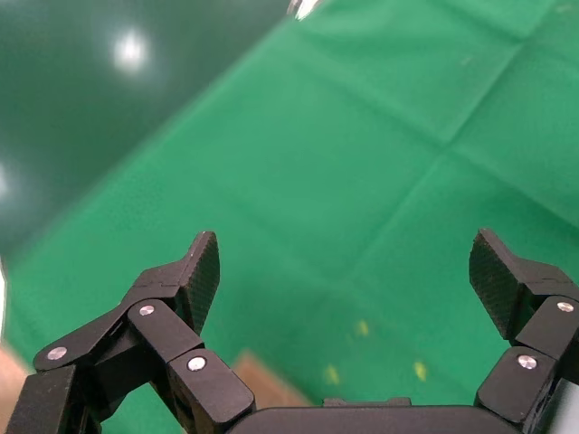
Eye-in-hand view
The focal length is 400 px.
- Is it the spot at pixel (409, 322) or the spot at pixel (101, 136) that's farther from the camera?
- The spot at pixel (101, 136).
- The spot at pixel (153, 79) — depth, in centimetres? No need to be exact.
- Roughly 55 centimeters.
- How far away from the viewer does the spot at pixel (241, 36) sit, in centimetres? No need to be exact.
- Roughly 57 centimeters.
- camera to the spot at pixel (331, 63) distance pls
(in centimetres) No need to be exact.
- Roughly 55 centimeters.
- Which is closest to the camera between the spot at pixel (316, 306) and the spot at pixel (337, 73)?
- The spot at pixel (316, 306).
